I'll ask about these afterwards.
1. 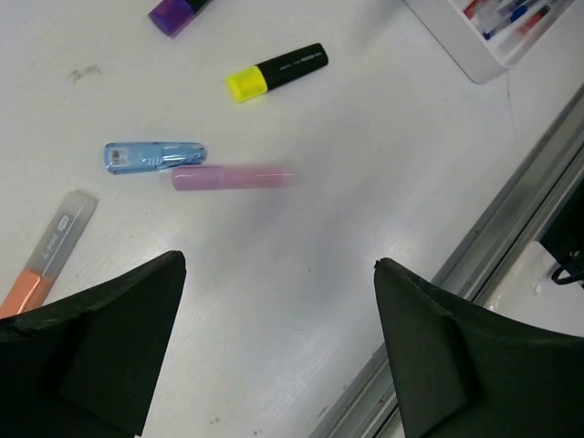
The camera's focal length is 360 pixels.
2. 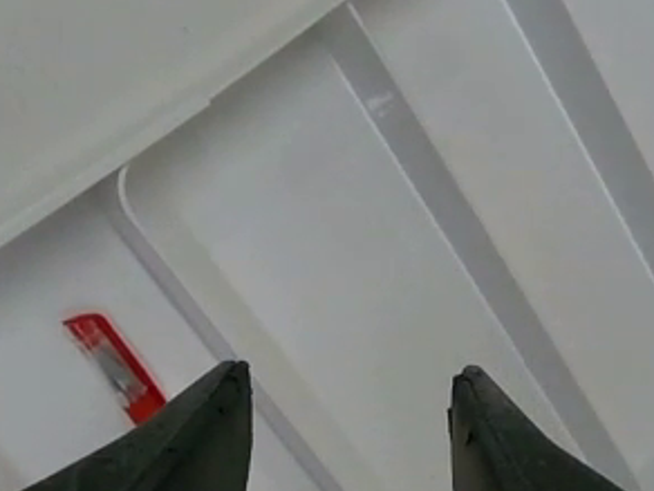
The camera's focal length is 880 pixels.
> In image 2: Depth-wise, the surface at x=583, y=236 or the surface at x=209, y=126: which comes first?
The surface at x=209, y=126
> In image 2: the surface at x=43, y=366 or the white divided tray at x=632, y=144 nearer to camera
The surface at x=43, y=366
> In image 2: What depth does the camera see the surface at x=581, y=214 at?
38.3 centimeters
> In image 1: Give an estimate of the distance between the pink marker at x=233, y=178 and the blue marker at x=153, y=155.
7.2 centimeters
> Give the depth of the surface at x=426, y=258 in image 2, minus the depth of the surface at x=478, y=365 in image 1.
28.6 centimeters
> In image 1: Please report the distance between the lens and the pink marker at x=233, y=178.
32.9 centimeters
